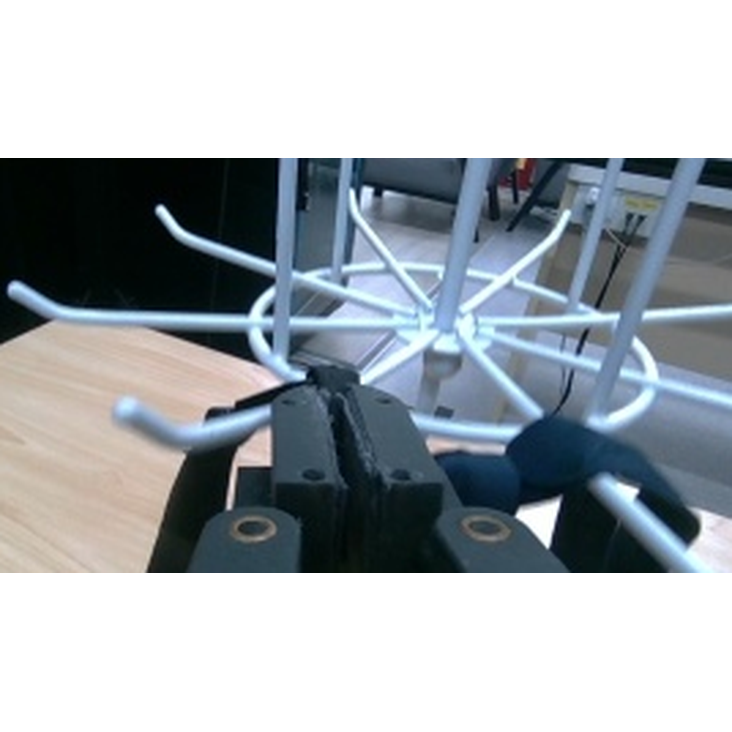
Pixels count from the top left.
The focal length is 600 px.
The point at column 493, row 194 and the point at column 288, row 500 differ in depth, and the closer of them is the point at column 288, row 500.
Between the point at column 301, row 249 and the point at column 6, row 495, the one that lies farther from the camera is the point at column 301, row 249.
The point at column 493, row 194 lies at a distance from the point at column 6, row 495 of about 373 cm.
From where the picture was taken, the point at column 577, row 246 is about 141 cm away.
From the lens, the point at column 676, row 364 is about 145 cm away.
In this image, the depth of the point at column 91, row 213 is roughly 131 cm.
